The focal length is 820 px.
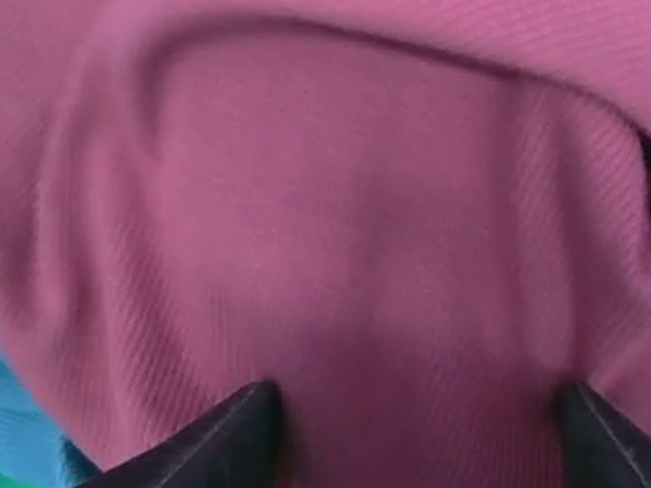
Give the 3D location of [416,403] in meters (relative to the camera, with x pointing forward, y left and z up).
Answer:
(0.134, -0.015, -0.026)

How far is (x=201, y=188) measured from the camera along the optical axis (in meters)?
0.142

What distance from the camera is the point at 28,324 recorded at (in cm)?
15.4

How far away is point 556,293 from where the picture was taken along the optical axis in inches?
5.10

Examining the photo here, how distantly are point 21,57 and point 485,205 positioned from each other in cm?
8.9

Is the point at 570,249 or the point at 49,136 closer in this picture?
the point at 570,249

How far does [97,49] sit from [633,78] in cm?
9.0

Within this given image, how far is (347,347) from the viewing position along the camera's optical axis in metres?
0.136

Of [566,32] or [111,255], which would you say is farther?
[111,255]

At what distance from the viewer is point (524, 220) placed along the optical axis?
0.427 feet

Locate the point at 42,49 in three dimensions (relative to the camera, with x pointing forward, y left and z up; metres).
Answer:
(0.159, 0.050, 0.035)

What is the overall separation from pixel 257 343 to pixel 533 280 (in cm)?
4.7

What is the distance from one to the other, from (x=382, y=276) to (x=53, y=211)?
61mm

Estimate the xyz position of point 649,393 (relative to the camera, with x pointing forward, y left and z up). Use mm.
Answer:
(132, -55, -25)

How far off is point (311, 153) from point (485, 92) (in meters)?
0.030

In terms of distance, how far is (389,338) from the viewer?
13.4 centimetres

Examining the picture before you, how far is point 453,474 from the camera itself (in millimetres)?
133

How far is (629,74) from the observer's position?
0.127 metres

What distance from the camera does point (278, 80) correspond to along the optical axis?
5.44 inches

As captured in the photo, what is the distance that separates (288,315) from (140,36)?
0.051 m
